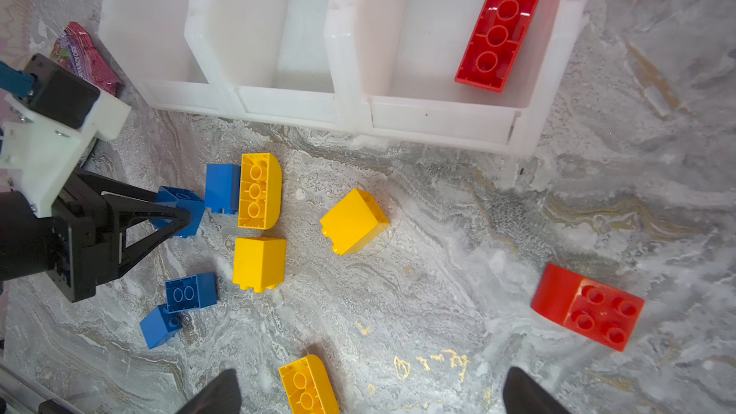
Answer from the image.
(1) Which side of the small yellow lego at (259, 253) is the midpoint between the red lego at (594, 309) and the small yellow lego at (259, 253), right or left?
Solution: right
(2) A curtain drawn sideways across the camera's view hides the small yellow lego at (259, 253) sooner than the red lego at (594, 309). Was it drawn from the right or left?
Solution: left
